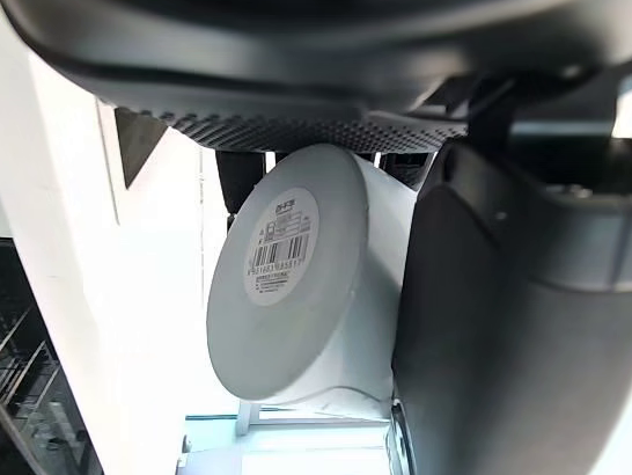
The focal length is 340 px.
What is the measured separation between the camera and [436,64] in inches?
1.84

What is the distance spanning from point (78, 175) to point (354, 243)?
0.276 metres

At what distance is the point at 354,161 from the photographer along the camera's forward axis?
0.254 feet

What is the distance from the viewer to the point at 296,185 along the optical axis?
0.092m

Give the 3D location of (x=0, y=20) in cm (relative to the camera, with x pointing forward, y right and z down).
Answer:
(17.9, -16.0, -11.0)

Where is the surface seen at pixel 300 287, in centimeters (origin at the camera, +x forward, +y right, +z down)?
(7.7, -0.3, 1.1)

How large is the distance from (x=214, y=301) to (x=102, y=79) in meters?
0.064

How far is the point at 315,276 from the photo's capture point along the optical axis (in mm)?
74

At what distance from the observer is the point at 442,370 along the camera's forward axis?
56 millimetres

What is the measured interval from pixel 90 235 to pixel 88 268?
28mm

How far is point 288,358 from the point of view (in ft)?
0.233

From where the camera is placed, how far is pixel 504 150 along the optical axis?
0.149ft

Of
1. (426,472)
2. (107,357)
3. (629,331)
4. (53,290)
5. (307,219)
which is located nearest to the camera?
(629,331)

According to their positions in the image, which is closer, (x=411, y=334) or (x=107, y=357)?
(x=411, y=334)

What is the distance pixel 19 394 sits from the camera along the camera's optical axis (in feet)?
1.269

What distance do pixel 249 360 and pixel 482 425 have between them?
5.1cm

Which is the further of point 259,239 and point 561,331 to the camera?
point 259,239

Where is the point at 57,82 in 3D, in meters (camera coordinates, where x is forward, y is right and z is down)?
(0.230, -0.166, -0.099)

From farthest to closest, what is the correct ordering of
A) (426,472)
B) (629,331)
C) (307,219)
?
1. (307,219)
2. (426,472)
3. (629,331)

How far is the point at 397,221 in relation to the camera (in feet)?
0.239

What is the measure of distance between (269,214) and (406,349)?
0.168 ft

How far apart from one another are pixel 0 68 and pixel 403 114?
23.4 cm

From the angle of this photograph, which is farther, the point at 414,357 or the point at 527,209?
the point at 414,357
